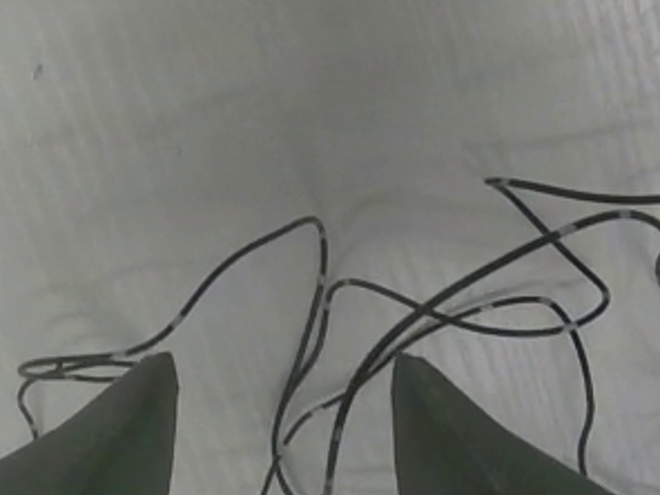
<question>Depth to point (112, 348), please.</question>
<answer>roughly 21.1 centimetres</answer>
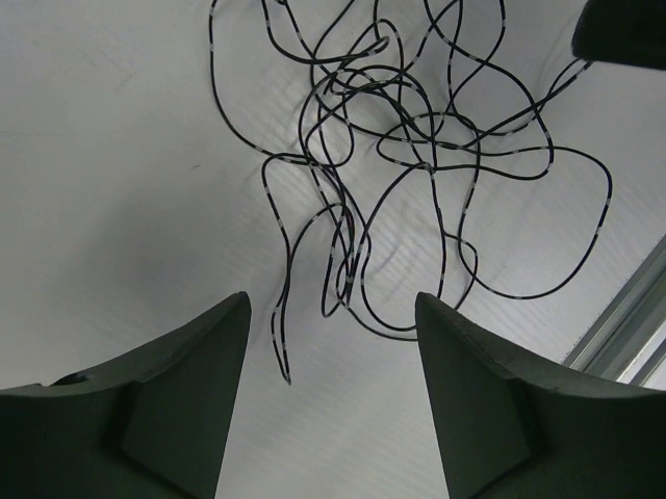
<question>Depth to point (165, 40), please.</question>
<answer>roughly 17.0 centimetres</answer>
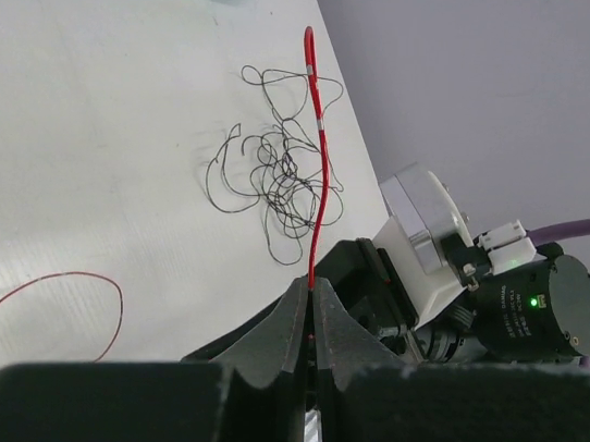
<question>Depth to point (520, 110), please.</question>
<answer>roughly 70.0 centimetres</answer>
